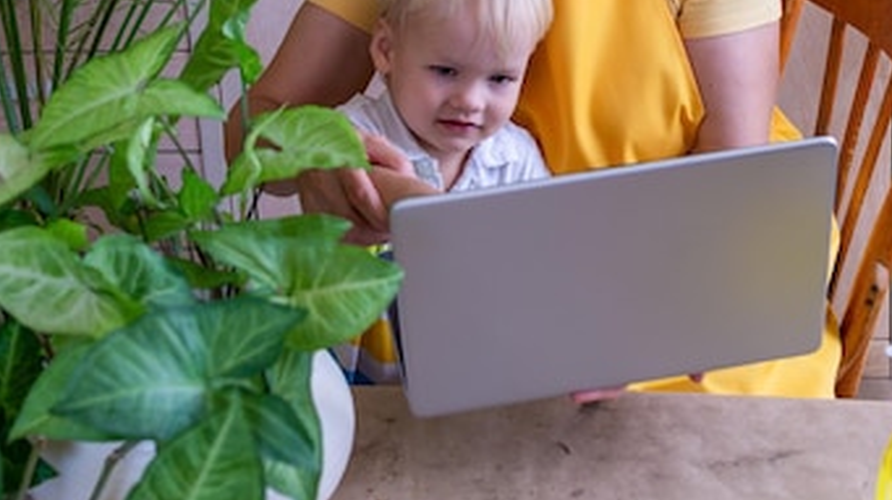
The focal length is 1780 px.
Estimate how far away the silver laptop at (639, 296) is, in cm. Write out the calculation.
Endpoints: (397, 313), (836, 248)
Actual span ≈ 30.2 cm
Span in pixels = √((836 - 397)² + (313 - 248)²) = 444 px
Distance = focal length · actual span / span in pixels = 1780 · 30.2 / 444 = 121.1 cm
